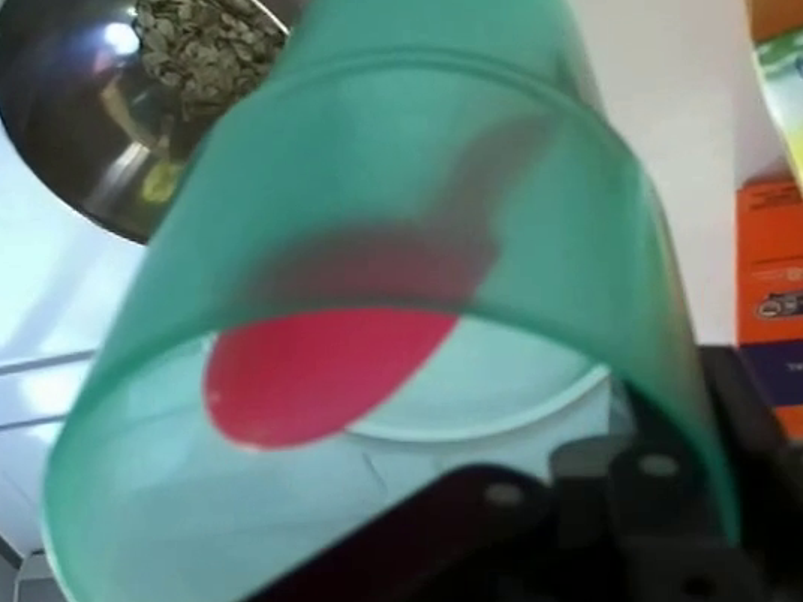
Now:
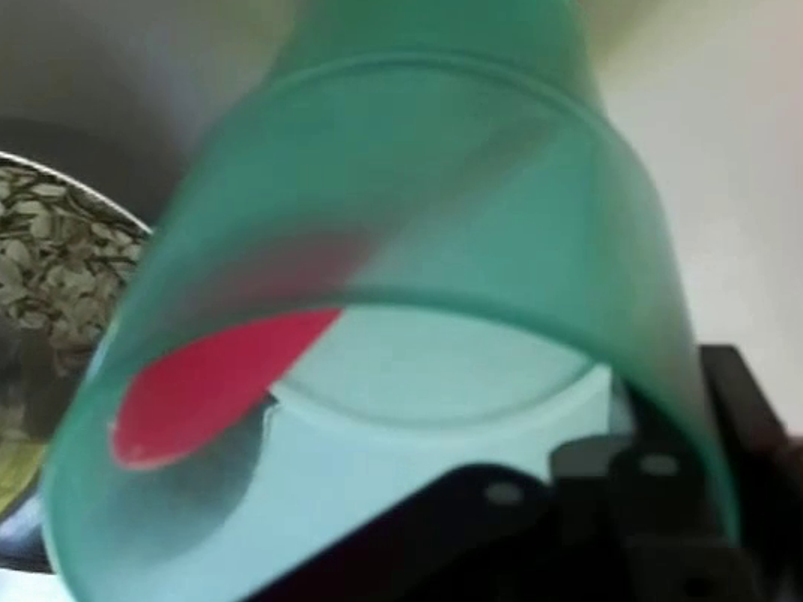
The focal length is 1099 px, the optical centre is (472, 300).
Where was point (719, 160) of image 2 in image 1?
[665, 16]
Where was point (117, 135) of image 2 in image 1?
out of view
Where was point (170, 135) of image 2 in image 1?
out of view
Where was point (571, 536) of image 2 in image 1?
on the gripper
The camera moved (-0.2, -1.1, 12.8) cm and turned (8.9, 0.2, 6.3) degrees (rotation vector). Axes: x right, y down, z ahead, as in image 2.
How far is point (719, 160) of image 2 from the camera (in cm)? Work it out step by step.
In image 1: (665, 16)
Lens distortion: small
With the camera's turn undone = (665, 16) rotated by (-8.9, -0.2, -6.3) degrees = (633, 174)
Shift in x = 633 - 719 = -86 px
Pixels from centre = 633 - 472 = 161 px
Depth = (focal length · move right - pixels from centre · move ahead) / shift = (1099 · (-0.2) - 161 · 12.8) / (-86) = (-219.8 - 2060.8) / (-86) = -2280.6 / (-86) = 26.5 cm
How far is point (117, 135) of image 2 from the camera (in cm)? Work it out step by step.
In image 1: out of view, so can't triangulate
Depth ≈ 27.8 cm
